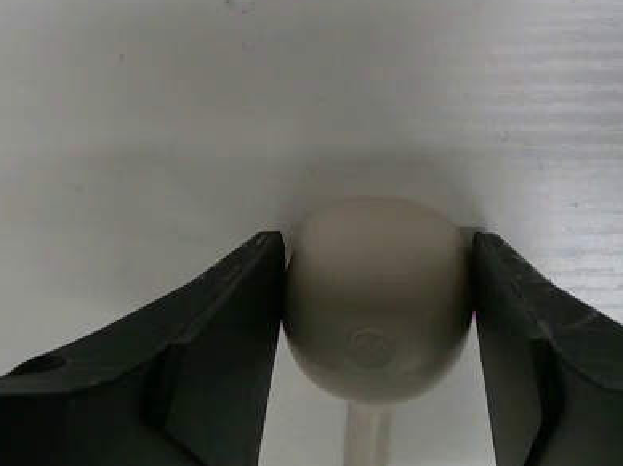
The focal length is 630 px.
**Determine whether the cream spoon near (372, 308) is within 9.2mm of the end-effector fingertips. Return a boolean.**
False

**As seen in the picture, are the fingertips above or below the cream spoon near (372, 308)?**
Above

